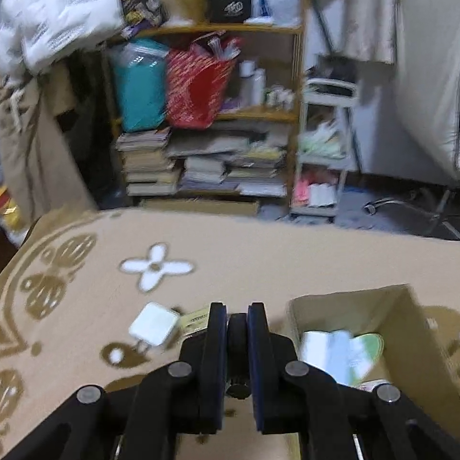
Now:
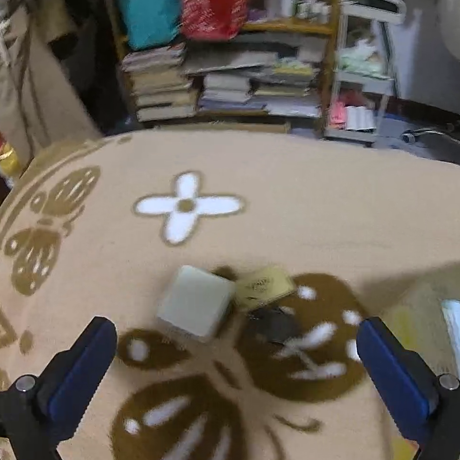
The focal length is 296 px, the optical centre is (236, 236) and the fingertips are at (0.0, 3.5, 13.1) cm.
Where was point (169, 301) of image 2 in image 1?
[137, 322]
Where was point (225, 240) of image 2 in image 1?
[179, 291]
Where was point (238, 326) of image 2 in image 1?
[181, 344]
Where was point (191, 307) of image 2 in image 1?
[152, 325]
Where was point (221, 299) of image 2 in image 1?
[172, 324]
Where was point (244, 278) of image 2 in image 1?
[189, 314]
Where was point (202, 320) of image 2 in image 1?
[157, 335]
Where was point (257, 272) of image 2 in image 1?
[197, 311]
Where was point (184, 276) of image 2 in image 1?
[149, 309]
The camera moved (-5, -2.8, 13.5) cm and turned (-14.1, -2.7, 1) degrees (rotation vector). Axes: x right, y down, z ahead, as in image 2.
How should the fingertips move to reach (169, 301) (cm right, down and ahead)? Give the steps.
In image 1: (137, 322)
Lens distortion: too large to triangulate
Depth by eye ~ 22.6 cm
Right of the camera ~ -5.3 cm
Down from the camera ~ 5.1 cm
Offset = (right, down, depth) - fingertips = (-5.3, 5.1, 22.6) - (0.0, 3.5, 13.1) = (-5.3, 1.6, 9.5) cm
If I closed now, would that point be between the fingertips? no
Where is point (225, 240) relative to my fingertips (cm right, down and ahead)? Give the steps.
In image 1: (179, 291)
Lens distortion: small
With the camera's turn undone = (179, 291) rotated by (14.1, 2.7, -1) degrees = (194, 218)
Parallax in x = 194 - 225 = -31 px
Pixels from centre = 194 - 236 = -42 px
Depth = (focal length * move right - pixels from centre * move ahead) / parallax = (296 * (-5) - (-42) * 13.5) / (-31) = (-1480 - (-567)) / (-31) = -913 / (-31) = 29.5 cm
Right of the camera = (x - centre x) * depth / focal length = (225 - 236) * 29.5 / 296 = -1.1 cm
Down from the camera = (y - centre y) * depth / focal length = (240 - 236) * 29.5 / 296 = 0.4 cm
Offset = (right, down, depth) - fingertips = (-1.1, 0.4, 29.5) - (0.0, 3.5, 13.1) = (-1.1, -3.1, 16.4) cm
If I closed now, would that point be between the fingertips? no
